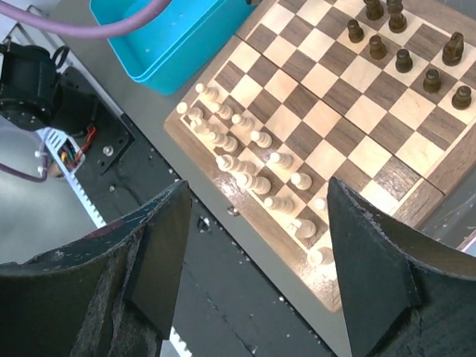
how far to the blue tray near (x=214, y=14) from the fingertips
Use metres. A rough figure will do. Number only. 0.33
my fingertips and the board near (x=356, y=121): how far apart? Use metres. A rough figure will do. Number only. 0.22
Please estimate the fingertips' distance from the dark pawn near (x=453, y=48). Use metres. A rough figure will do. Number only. 0.24
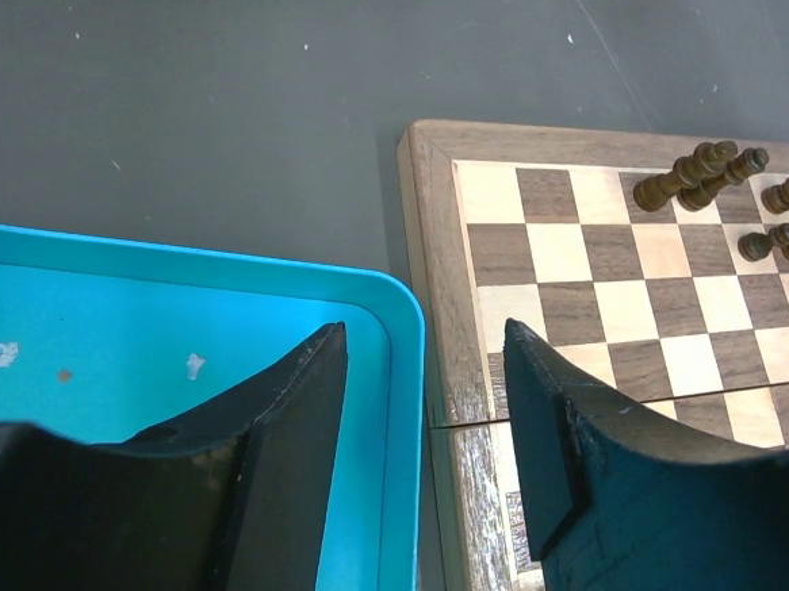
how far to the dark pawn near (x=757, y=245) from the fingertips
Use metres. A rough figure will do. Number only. 0.23
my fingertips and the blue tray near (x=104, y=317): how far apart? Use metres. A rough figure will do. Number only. 0.14
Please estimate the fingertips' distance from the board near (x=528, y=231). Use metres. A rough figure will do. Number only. 0.12
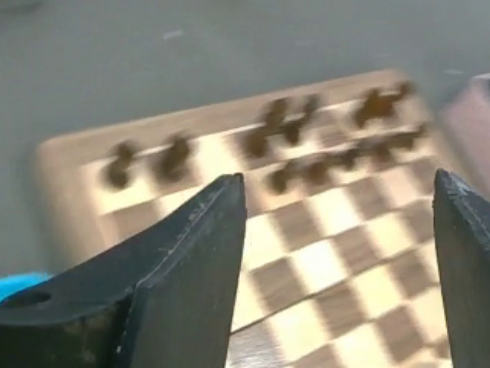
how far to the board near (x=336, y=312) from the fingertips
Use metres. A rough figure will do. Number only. 0.23
